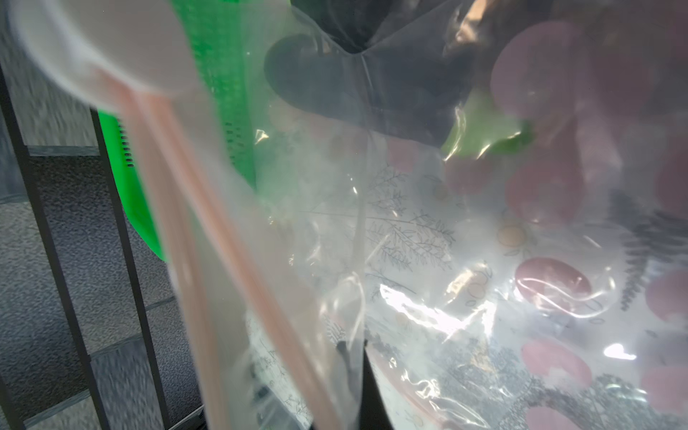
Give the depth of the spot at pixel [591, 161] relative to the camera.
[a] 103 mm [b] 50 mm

a

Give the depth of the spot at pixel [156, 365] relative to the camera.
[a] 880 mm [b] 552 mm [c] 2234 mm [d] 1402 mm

b

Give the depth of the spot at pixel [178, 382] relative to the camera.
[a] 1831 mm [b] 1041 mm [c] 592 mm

c

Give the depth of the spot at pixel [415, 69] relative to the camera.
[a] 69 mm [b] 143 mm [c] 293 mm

b

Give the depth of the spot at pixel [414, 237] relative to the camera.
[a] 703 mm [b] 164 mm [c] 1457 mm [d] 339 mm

b

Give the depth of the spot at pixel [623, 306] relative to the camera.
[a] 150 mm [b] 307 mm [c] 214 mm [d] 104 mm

d

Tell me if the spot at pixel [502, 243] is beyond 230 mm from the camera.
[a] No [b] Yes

a

